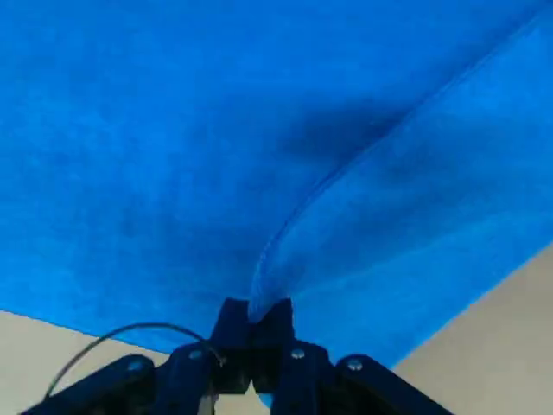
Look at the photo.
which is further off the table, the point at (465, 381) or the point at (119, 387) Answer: The point at (119, 387) is higher.
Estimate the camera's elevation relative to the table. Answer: The camera is at 22.9 cm.
